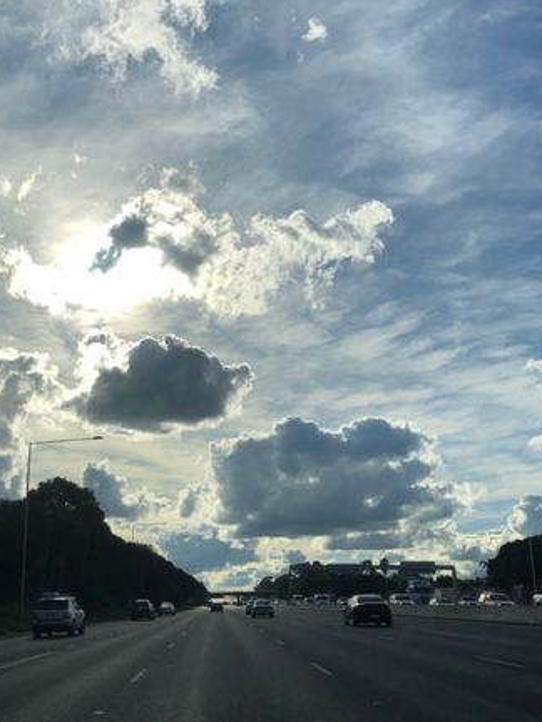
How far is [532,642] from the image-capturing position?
30.8 m

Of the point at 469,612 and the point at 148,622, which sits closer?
the point at 469,612

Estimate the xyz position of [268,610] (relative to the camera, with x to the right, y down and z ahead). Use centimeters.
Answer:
(-21, 1757, 7242)

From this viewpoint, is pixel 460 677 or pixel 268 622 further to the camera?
pixel 268 622

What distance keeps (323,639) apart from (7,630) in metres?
22.9

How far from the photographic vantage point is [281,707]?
1488 cm

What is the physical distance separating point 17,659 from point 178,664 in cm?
546

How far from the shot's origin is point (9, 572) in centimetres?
7804

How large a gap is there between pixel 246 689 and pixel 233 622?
147 feet

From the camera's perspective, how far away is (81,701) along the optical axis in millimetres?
16109

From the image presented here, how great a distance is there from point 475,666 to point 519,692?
5.68 metres

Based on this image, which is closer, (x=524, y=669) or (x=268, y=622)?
(x=524, y=669)

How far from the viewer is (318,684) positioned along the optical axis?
60.4 feet

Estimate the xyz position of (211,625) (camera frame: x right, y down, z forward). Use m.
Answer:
(-3.22, 14.26, 55.34)

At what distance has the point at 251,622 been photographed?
59296mm

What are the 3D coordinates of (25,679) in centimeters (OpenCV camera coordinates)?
(-492, 639, 2049)

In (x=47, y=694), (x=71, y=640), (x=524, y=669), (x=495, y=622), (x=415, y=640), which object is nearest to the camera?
(x=47, y=694)

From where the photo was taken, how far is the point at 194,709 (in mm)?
14974

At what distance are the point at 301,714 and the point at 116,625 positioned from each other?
168 ft

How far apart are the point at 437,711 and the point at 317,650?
48.2ft

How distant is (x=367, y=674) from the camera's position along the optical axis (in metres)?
20.2

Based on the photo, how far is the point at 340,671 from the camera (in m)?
21.2

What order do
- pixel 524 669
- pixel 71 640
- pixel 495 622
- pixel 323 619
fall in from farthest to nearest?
pixel 323 619
pixel 495 622
pixel 71 640
pixel 524 669
